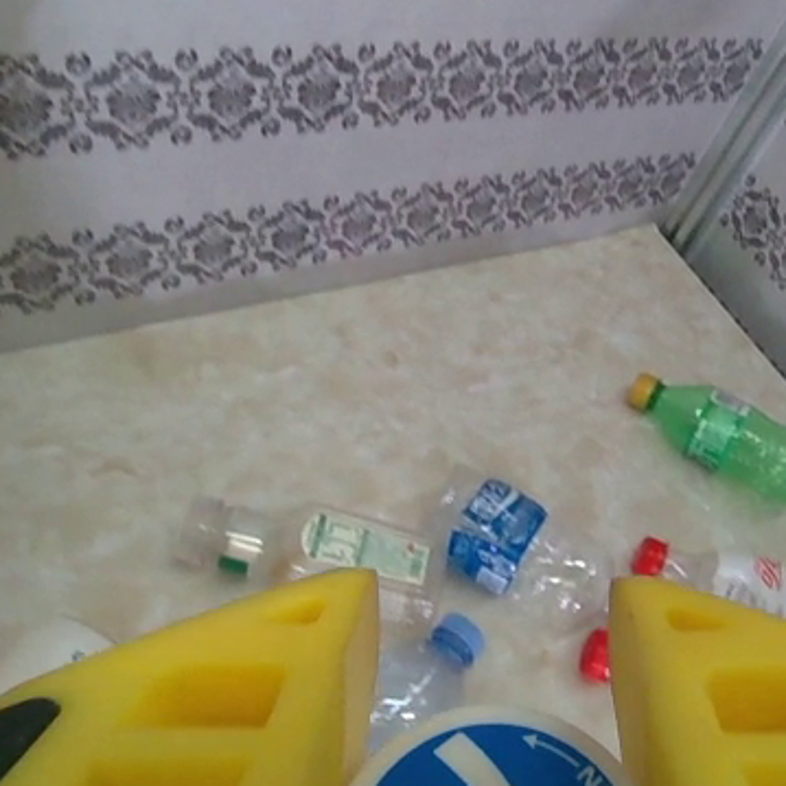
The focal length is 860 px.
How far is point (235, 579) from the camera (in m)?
0.535
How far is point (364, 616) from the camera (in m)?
0.082
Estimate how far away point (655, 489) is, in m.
0.695
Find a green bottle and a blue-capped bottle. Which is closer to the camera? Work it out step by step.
Green bottle: pixel (717, 430), depth ≈ 69.0 cm
Blue-capped bottle: pixel (509, 546), depth ≈ 55.3 cm
Comparison: 55.3 < 69.0
Closer: blue-capped bottle
